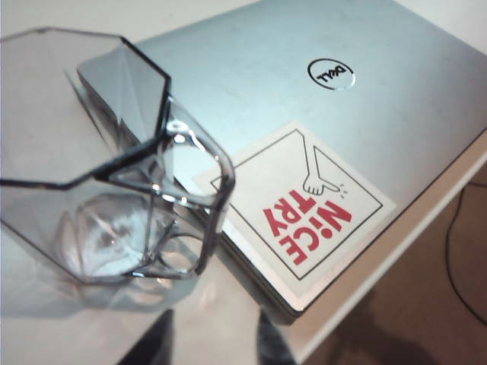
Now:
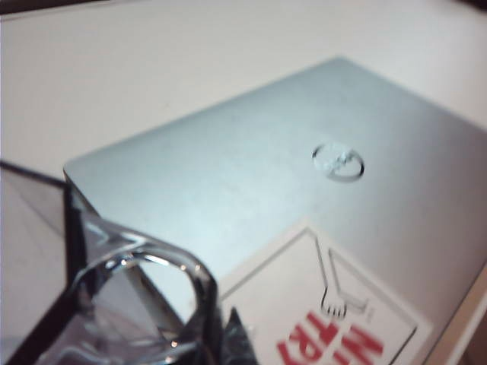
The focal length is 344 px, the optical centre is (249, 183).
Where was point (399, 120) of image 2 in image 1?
[395, 40]
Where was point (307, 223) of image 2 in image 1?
[296, 125]
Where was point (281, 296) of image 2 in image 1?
[270, 178]
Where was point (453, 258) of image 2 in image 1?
[423, 157]
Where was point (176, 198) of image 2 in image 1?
[180, 97]
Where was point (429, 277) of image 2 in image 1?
[399, 171]
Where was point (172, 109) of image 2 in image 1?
[176, 22]
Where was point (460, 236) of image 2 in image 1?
[434, 141]
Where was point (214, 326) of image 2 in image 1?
on the gripper
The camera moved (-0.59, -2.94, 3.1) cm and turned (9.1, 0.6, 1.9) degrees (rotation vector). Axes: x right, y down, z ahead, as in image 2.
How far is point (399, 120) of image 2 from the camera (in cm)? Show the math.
Same point in image 1: (395, 40)
Lens distortion: small
Corrected for the turn = (395, 40) rotated by (-9.1, -0.6, -1.9) degrees = (380, 97)
Shift in y = 97 - 120 = -23 px
Pixels from centre = 97 - 183 = -86 px
Depth = (focal length * move down - pixels from centre * move ahead) / shift = (344 * (-2.94) - (-86) * 3.1) / (-23) = (-1011.36 - (-266.6)) / (-23) = -744.76 / (-23) = 32.4 cm
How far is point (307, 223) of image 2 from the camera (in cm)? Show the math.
Same point in image 1: (296, 125)
Lens distortion: small
Corrected for the turn = (296, 125) rotated by (-9.1, -0.6, -1.9) degrees = (291, 179)
Shift in y = 179 - 223 = -44 px
Pixels from centre = 179 - 183 = -4 px
Depth = (focal length * move down - pixels from centre * move ahead) / shift = (344 * (-2.94) - (-4) * 3.1) / (-44) = (-1011.36 - (-12.4)) / (-44) = -998.96 / (-44) = 22.7 cm
